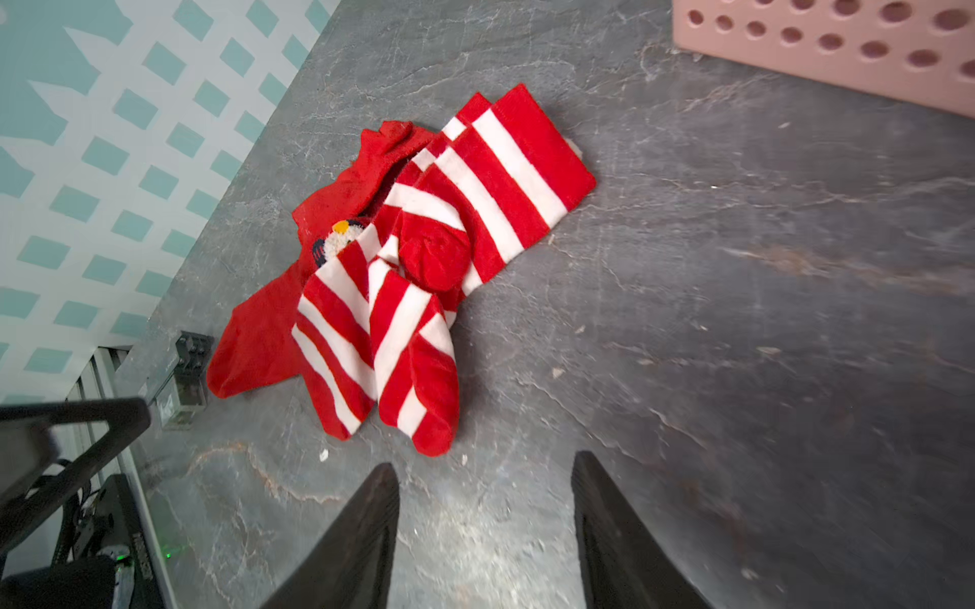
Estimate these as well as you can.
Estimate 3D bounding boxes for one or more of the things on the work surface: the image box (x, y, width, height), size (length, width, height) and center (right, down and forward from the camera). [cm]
- red white striped cloth: [294, 85, 301, 371], [22.3, 11.7, 4.4], [-3.3, -1.6, 20.7] cm

